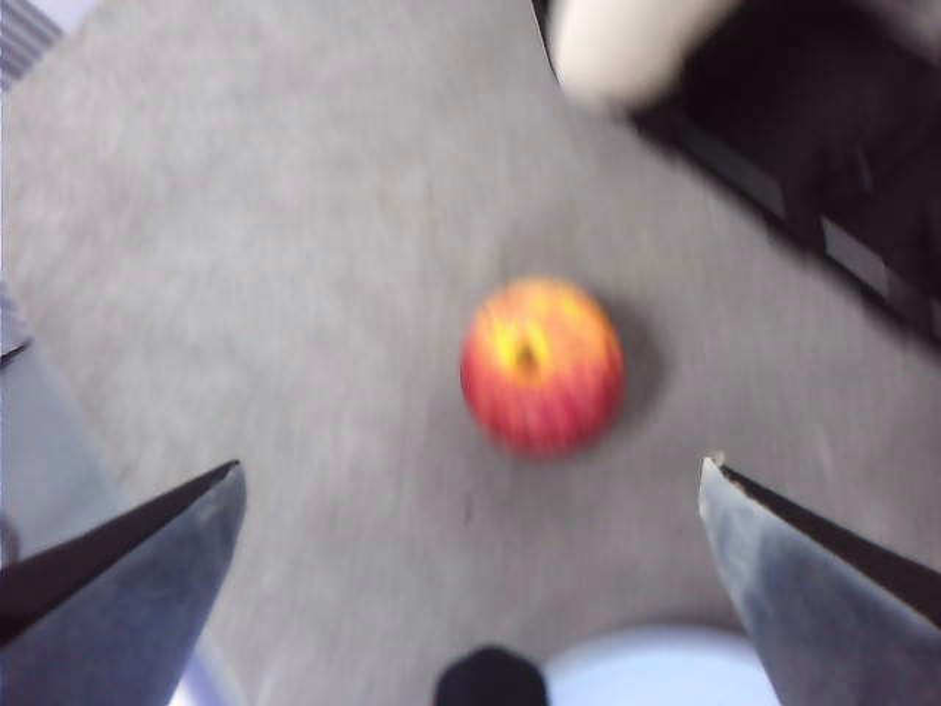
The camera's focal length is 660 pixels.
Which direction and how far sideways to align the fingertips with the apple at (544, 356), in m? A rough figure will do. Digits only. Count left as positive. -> -0.03
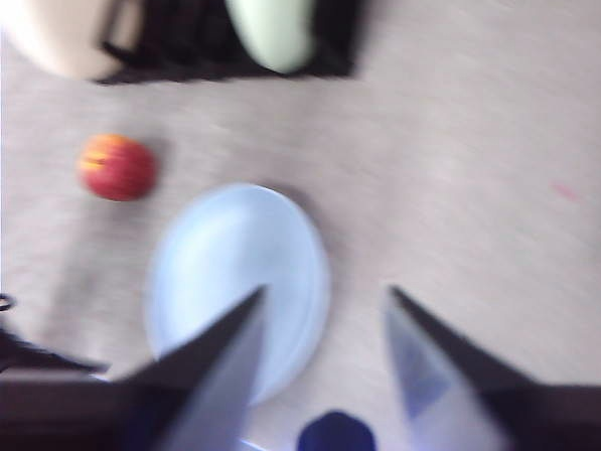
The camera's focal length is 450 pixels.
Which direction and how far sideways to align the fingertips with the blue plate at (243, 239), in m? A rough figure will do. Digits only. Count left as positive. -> +0.09
